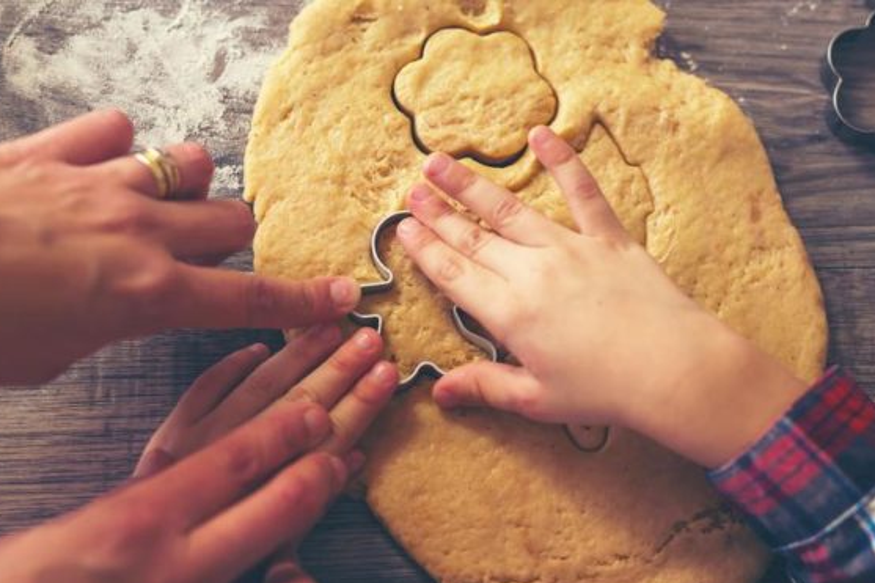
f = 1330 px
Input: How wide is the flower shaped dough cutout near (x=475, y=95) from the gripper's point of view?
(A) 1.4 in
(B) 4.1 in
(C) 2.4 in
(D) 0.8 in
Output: C
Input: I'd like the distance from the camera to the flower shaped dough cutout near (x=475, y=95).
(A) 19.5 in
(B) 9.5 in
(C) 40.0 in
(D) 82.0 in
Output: A
